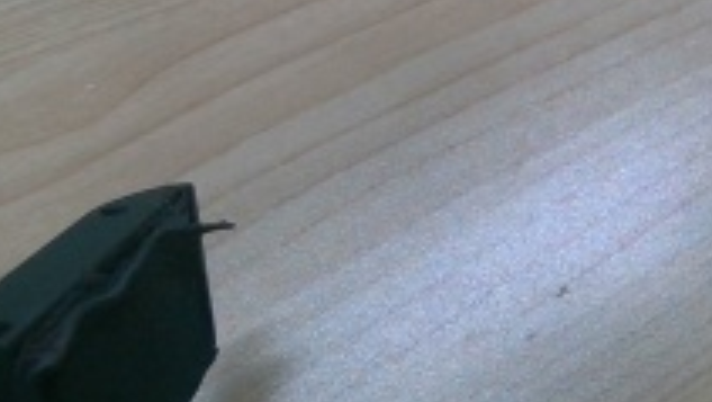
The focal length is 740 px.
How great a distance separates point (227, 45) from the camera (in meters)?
0.149

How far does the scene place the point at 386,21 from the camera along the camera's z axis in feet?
0.494

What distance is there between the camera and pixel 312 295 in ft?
0.403

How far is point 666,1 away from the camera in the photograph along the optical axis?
15.1cm

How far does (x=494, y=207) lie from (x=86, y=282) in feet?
0.240

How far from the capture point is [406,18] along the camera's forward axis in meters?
0.151

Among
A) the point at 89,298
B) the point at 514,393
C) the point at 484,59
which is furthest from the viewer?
the point at 484,59

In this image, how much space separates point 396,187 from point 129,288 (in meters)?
0.061

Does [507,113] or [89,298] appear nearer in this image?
[89,298]

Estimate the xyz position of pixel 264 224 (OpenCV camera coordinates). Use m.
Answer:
(-0.015, 0.004, 0.130)

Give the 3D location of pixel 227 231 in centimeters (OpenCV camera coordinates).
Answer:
(-2.1, 0.5, 12.9)

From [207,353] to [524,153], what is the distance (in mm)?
65

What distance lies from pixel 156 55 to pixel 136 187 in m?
0.029

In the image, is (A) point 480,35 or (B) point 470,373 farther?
(A) point 480,35

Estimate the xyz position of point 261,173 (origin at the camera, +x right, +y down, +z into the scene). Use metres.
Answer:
(-0.016, -0.005, 0.135)

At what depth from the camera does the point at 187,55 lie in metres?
0.148

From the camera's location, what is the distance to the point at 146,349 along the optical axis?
3.31 inches

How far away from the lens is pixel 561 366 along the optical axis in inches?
4.49

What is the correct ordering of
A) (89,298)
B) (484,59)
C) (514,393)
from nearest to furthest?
(89,298) < (514,393) < (484,59)

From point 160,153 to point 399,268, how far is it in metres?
0.048

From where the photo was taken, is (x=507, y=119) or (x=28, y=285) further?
(x=507, y=119)

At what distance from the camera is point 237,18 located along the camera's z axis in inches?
5.99

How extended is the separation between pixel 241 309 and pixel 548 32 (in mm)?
82
